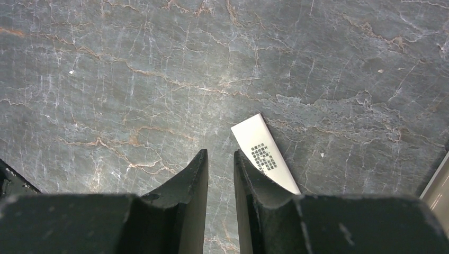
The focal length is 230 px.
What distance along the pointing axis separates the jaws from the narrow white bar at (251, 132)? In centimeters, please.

Close to 3.9 cm.

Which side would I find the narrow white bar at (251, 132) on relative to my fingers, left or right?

Right, I think.

